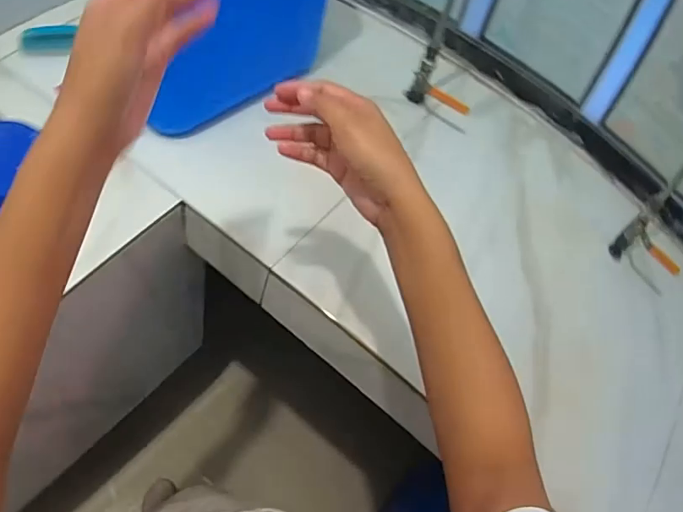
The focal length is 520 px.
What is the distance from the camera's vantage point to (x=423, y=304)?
370mm

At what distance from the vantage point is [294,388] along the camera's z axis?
1411 mm

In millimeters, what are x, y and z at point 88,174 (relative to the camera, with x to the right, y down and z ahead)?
(-135, -46, 256)

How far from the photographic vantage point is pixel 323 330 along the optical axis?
608mm

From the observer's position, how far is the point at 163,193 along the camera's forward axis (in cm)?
62.0

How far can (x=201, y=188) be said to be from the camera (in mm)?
637

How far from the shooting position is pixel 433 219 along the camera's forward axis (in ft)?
1.20

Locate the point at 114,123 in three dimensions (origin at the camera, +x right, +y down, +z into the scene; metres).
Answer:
(-0.119, -0.074, 0.256)

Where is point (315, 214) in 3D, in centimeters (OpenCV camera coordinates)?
(-3.2, -5.1, 65.4)

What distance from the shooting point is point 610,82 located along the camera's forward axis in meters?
0.81

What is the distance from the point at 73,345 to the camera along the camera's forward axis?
0.61 m

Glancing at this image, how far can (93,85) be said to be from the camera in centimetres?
23.5
